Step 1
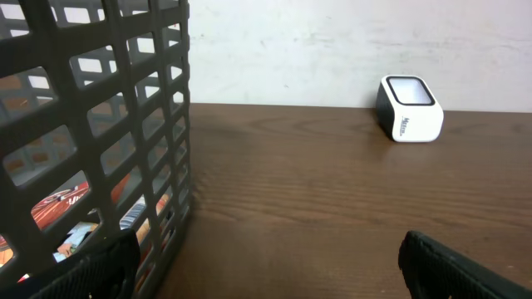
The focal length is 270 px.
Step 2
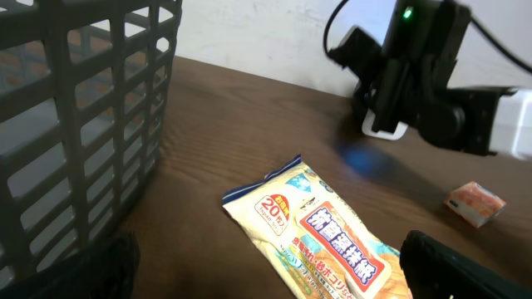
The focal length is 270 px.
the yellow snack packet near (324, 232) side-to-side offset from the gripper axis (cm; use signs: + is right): 6
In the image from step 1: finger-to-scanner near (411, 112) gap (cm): 44
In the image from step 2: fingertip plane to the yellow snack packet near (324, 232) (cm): 13
